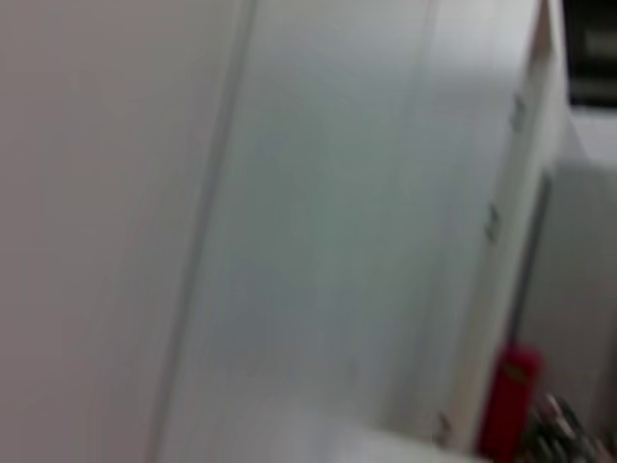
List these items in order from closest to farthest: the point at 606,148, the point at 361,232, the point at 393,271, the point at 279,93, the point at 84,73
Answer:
the point at 84,73, the point at 279,93, the point at 361,232, the point at 393,271, the point at 606,148

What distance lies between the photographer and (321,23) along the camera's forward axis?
1.508ft

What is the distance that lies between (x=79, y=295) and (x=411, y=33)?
471 millimetres

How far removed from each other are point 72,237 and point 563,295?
2.143 meters

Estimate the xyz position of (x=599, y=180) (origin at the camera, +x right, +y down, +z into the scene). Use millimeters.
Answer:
(1018, -183, 2034)

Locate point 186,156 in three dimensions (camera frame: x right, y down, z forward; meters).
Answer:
(-0.069, -0.046, 0.353)

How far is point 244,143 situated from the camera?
404mm

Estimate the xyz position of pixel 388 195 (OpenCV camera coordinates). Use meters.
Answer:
(0.101, -0.045, 0.685)

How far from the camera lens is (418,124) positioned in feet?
2.364

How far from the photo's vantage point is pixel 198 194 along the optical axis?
37.1 centimetres

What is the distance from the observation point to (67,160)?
0.279m

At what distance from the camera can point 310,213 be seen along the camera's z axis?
20.30 inches

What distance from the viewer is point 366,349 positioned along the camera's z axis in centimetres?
73.4

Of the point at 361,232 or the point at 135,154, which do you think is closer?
the point at 135,154

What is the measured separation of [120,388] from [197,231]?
10.5 cm

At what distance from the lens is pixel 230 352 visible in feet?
1.472

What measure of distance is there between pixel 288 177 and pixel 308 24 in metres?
0.116

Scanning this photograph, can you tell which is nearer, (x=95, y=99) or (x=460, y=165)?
(x=95, y=99)

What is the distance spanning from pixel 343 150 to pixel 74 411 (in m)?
0.330

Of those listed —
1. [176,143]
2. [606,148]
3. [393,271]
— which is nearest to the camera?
[176,143]

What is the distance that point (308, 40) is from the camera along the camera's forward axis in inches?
17.68

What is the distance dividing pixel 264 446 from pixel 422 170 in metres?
0.414

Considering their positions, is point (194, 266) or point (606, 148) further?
point (606, 148)
